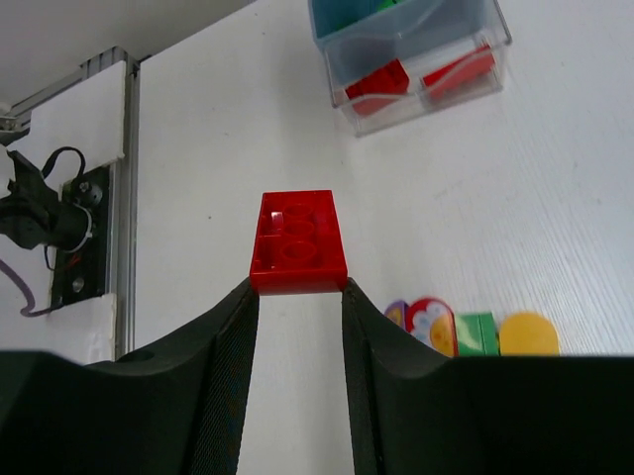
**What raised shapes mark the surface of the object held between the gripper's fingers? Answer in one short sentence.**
It has round studs on its surface.

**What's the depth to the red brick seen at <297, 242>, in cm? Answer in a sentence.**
It's 14.1 centimeters away.

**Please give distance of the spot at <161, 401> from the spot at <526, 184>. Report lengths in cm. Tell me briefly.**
About 36.2 centimeters, straight-line.

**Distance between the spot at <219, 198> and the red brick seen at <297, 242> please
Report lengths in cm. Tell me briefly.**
Best guess: 36.0 centimeters.

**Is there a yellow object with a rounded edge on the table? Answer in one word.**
Yes

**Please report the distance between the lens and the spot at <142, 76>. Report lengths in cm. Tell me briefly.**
Around 61.3 centimeters.

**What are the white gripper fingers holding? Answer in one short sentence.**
The gripper fingers are black, not white, and they are holding a red brick.

